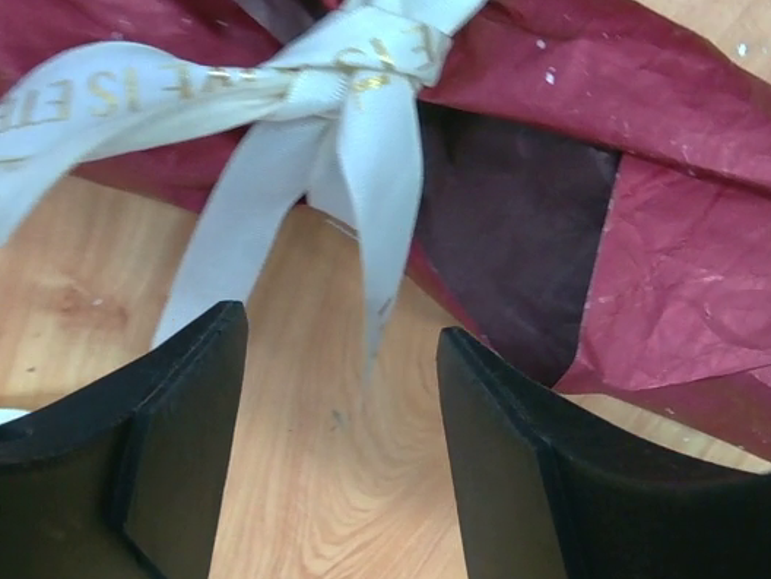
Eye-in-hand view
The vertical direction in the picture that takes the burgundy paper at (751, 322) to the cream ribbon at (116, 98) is up.
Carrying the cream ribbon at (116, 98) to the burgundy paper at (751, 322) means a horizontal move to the right in the frame.
